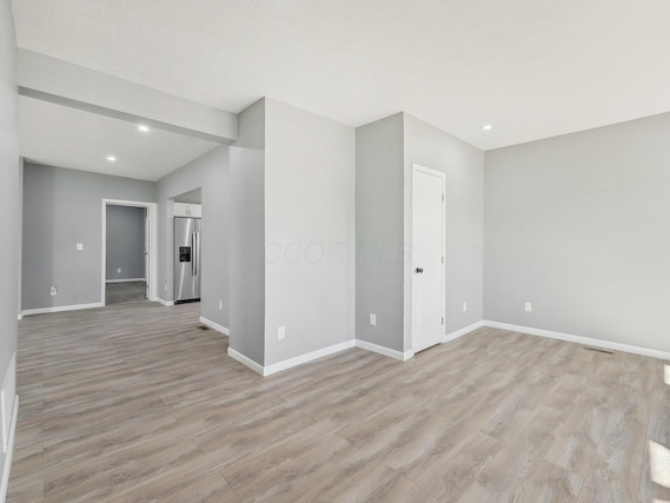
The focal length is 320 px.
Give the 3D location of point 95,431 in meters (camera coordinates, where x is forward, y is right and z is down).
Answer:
(2.15, -1.61, 1.22)

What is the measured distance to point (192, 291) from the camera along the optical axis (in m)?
6.68

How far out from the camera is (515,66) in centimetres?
251

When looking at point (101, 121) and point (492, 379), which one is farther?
point (101, 121)

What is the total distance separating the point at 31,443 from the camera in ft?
6.63

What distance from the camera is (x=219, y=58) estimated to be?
2.41 m

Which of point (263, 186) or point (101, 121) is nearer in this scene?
point (263, 186)

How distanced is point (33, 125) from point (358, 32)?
13.7 feet

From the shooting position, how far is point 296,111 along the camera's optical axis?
10.7 feet

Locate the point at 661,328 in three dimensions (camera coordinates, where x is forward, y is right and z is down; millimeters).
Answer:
(3454, 3577, 837)

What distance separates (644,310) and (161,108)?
5.47 meters

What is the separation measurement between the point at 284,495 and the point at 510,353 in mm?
3012

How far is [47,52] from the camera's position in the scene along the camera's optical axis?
2324mm

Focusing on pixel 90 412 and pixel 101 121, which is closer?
pixel 90 412

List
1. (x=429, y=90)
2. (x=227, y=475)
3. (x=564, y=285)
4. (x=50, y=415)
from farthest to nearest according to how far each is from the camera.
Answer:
(x=564, y=285) → (x=429, y=90) → (x=50, y=415) → (x=227, y=475)

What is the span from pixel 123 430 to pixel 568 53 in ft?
13.6

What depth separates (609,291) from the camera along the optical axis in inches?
148

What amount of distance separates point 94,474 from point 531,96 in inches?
172

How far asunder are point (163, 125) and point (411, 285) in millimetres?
2967

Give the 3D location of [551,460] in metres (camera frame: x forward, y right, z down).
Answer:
(1.86, 1.28, 1.23)

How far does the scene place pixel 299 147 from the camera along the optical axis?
130 inches

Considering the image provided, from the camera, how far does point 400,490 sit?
1642mm

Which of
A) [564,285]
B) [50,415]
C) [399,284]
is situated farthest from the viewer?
[564,285]
